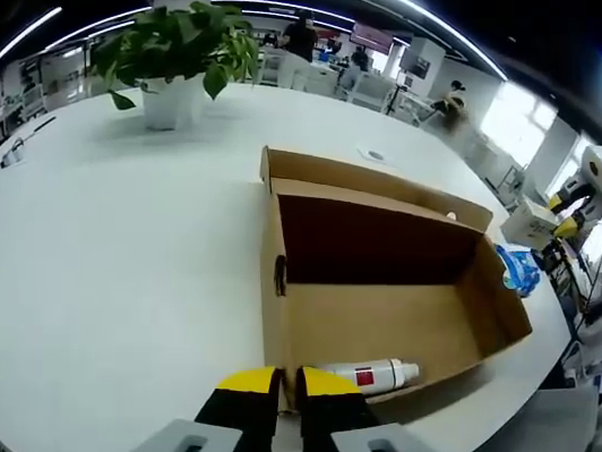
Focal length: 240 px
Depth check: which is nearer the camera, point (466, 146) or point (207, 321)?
point (207, 321)

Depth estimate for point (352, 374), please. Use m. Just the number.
0.154

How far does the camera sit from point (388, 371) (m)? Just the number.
0.161

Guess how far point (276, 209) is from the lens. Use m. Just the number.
0.167

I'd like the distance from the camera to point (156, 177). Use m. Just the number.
0.312

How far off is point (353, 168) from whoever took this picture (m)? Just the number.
0.351

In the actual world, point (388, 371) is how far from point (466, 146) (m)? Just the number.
4.843

